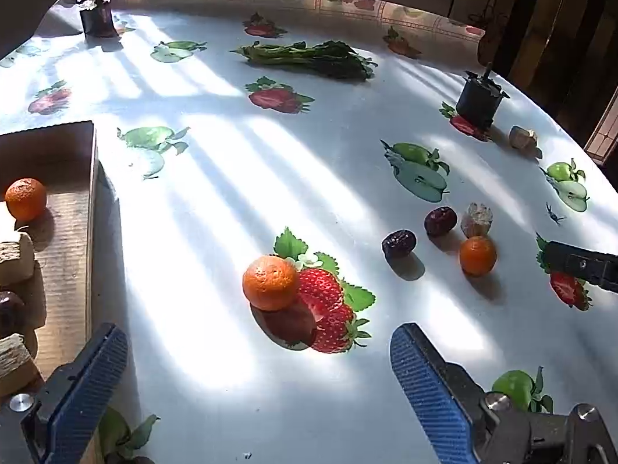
If the arm must grab whichever item is horizontally nearer the left edge of the image, which does it take, the dark round fruit @ (x=4, y=311) or the orange @ (x=269, y=282)? The dark round fruit
Which half of the photo should I crop off to keep the dark round fruit @ (x=4, y=311), left or right? Right
